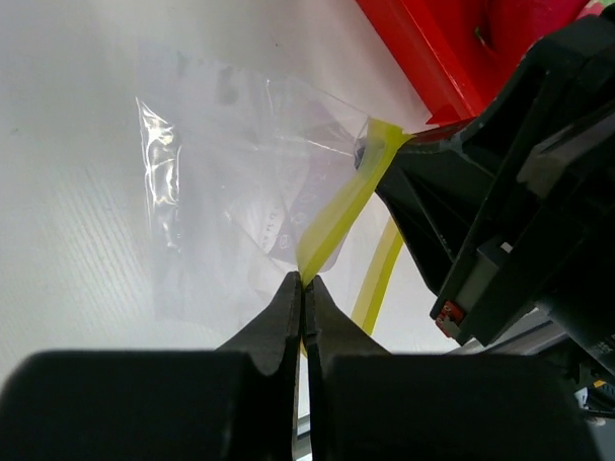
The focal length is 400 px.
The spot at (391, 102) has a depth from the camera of 0.330 m.
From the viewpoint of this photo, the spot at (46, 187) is 0.269 m away.
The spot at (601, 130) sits 0.078 m from the camera.
